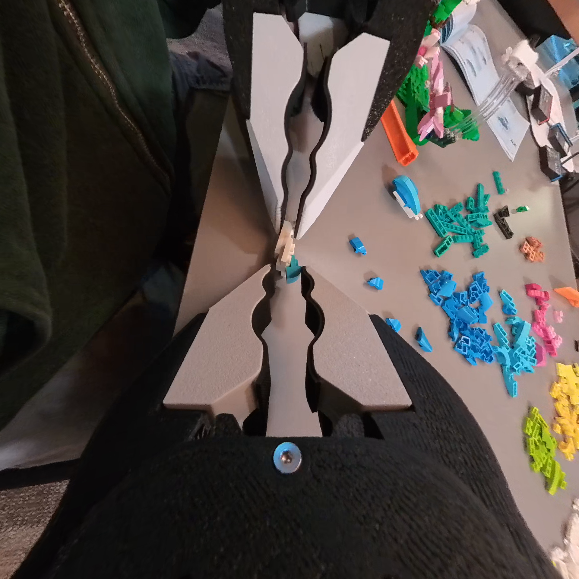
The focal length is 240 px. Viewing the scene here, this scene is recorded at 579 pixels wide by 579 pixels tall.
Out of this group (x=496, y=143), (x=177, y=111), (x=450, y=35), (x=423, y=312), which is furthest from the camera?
(x=496, y=143)

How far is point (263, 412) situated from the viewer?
142 millimetres

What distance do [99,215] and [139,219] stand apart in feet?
0.10

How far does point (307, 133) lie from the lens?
197 mm

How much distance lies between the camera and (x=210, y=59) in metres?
0.28

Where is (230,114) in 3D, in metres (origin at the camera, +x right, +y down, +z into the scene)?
(-0.041, -0.121, 0.168)

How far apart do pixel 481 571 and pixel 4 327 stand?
141 millimetres

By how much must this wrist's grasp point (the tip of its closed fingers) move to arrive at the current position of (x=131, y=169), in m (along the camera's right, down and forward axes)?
(-0.103, -0.065, 0.005)

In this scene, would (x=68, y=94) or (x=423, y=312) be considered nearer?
(x=68, y=94)

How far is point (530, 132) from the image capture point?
1.403ft

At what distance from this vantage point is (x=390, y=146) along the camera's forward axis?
24.2cm

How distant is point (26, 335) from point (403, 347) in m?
0.14

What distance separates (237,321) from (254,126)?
0.10 meters

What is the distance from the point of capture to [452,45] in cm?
32.8

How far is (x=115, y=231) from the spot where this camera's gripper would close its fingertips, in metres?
0.11

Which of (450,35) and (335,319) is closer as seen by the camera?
(335,319)

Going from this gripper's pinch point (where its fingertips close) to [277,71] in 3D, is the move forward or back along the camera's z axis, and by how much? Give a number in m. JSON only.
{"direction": "back", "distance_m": 0.036}

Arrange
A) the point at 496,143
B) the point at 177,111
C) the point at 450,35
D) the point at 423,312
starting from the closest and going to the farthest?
the point at 423,312 < the point at 177,111 < the point at 450,35 < the point at 496,143

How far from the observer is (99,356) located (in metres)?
0.19

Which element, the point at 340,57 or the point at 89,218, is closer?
the point at 340,57

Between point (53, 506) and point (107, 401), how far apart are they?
71.5 cm

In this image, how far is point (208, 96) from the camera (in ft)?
0.87

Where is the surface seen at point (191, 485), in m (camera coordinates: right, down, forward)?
(-0.019, 0.037, 0.046)

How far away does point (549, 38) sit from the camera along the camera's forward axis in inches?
21.61

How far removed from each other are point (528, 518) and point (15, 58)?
1.563 ft

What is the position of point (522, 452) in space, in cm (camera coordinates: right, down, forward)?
(24.1, 16.9, 25.1)

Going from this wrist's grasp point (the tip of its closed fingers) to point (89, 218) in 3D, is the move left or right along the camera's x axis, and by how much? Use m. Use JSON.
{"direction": "left", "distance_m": 0.112}
